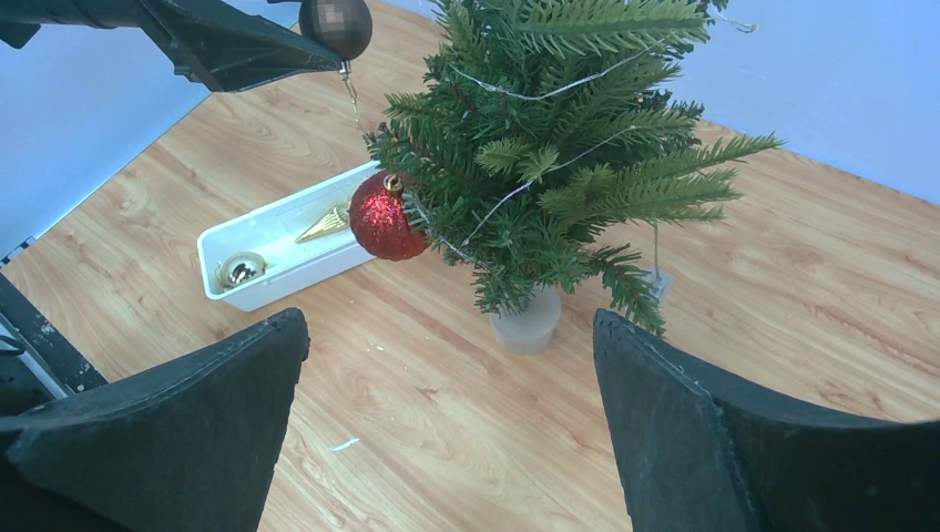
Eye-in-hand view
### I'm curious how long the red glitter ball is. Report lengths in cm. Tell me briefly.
close to 5.3 cm

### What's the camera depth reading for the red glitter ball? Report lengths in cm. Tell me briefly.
About 28.5 cm.

